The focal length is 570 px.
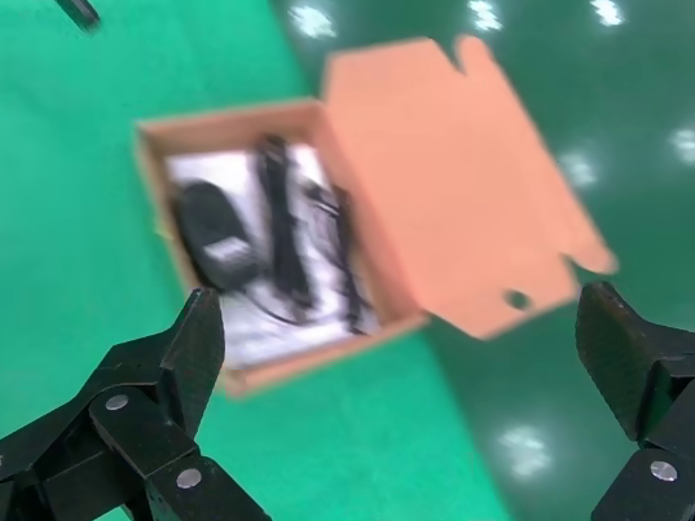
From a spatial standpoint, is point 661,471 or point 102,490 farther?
point 102,490

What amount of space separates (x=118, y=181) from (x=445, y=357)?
0.34m

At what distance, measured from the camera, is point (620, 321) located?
0.414 feet

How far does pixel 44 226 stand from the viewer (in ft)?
1.51

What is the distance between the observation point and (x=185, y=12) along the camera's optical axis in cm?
61.6

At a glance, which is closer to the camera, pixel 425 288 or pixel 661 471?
pixel 661 471

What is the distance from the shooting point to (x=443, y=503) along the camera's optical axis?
0.48 meters

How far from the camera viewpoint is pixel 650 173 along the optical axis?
0.67m

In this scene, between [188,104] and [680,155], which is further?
[680,155]

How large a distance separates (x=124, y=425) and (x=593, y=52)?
779 mm

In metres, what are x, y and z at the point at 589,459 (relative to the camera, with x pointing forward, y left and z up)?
(0.551, -0.242, -0.199)

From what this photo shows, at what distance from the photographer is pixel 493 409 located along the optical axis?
21.08 inches

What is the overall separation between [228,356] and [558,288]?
31.1 centimetres

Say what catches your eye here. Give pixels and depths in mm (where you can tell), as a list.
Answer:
- cable [284,221]
- mouse [215,233]: 494 mm

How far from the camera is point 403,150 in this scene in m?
0.54

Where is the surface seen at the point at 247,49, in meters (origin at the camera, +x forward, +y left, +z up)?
(0.622, 0.108, 0.230)

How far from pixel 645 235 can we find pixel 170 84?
21.17 inches

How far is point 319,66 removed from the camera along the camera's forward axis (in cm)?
64.1
